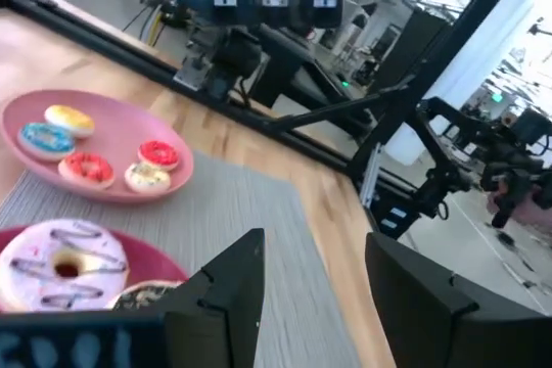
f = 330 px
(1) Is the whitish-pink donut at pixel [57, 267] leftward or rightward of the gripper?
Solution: left
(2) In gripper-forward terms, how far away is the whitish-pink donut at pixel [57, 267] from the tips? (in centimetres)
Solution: 9.9
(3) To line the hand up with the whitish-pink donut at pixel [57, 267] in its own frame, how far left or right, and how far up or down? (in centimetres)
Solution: left by 17.3 / down by 7.5
